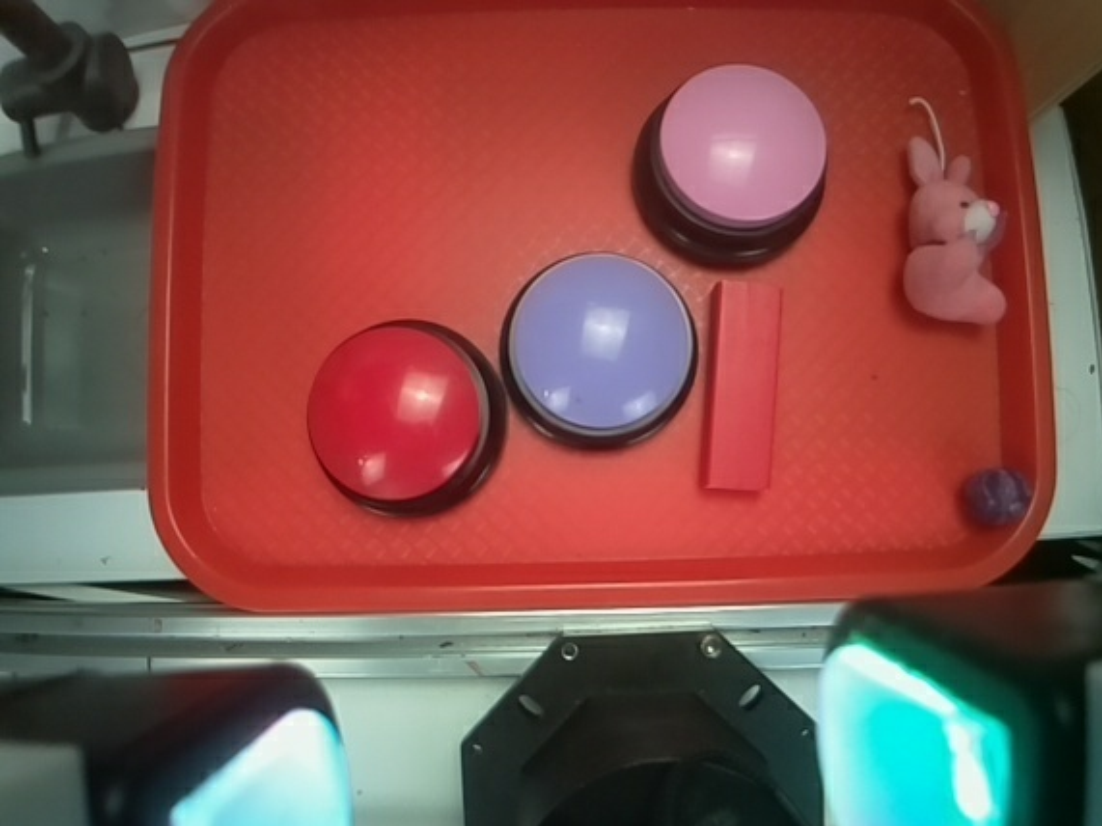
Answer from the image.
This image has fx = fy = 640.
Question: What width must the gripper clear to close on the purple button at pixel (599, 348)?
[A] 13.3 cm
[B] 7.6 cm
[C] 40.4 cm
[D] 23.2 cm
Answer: [B] 7.6 cm

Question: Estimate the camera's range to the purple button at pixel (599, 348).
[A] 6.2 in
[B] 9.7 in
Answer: [B] 9.7 in

